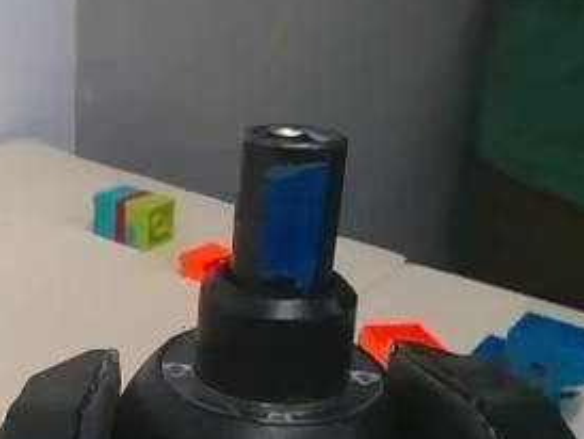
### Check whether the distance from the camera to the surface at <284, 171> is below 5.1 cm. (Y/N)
N

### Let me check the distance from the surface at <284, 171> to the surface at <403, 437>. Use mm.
Approximately 32 mm.

